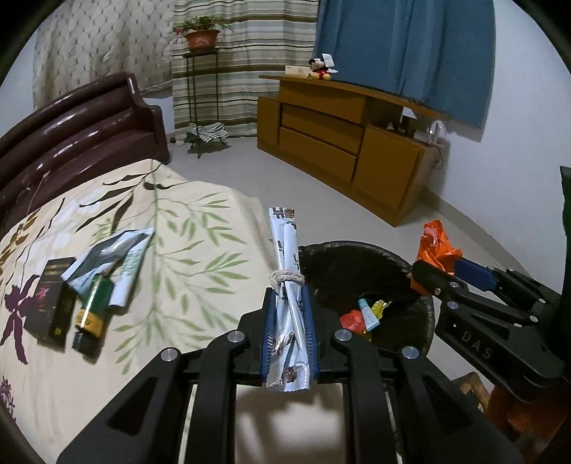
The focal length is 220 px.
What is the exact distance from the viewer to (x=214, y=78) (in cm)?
146.8

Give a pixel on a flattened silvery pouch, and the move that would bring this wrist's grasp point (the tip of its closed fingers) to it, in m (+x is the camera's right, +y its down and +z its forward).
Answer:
[111, 250], offset (-0.164, -0.026, 0.023)

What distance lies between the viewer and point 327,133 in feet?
3.936

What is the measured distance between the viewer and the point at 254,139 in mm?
2022

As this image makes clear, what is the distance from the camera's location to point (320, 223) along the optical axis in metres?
1.146

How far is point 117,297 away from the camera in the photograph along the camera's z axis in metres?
0.128

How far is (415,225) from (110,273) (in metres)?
1.432

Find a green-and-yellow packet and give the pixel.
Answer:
[91,310]

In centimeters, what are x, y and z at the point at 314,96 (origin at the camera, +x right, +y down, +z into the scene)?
(15.1, -85.1, 109.6)

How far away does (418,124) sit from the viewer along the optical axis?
1039 millimetres

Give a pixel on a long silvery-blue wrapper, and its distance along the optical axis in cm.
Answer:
[287,286], 11.4 cm

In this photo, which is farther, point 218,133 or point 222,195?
point 218,133

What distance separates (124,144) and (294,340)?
181.1 centimetres

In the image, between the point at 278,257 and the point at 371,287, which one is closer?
the point at 278,257

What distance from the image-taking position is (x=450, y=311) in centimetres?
8.0

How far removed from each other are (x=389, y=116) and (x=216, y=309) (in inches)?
52.86

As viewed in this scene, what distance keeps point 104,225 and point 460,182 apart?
1.733 m

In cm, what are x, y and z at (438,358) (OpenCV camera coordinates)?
(56.6, 44.6, 59.1)

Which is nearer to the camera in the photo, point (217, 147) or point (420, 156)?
point (420, 156)

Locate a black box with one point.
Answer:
(51, 299)

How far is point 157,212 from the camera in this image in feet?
0.719
